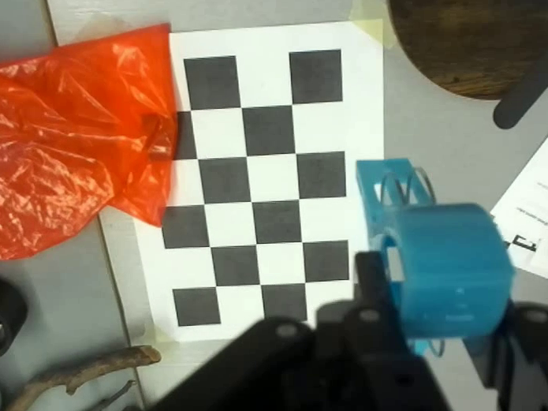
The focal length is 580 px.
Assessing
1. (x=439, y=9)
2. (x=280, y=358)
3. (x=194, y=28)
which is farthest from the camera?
(x=194, y=28)

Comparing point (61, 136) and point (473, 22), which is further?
point (61, 136)

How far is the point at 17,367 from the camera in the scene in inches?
21.95

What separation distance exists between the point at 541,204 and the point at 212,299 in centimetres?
29.8

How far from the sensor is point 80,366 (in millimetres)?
536

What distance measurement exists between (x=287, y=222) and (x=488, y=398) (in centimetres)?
27.4

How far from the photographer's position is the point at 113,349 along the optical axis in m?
0.546

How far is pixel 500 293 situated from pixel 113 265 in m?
0.436

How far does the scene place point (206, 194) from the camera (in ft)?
1.602

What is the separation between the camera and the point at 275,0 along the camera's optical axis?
427mm

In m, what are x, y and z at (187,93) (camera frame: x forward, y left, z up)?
(0.457, 0.067, 0.087)

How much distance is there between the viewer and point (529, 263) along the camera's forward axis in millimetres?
496

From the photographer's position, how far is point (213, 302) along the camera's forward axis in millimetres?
529

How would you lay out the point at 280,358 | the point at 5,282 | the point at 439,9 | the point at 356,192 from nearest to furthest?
the point at 280,358
the point at 439,9
the point at 356,192
the point at 5,282

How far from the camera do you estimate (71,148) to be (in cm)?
45.8

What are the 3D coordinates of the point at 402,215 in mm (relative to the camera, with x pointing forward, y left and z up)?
(145, -33, -3)

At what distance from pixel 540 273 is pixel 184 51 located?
35.5 cm

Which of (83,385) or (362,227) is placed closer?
(362,227)

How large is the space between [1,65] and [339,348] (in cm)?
40.0

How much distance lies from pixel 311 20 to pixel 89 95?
17.5 cm

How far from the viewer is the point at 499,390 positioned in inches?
5.16

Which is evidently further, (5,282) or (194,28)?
(5,282)

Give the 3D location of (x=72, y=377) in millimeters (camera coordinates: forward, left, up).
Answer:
(529, 180, -155)
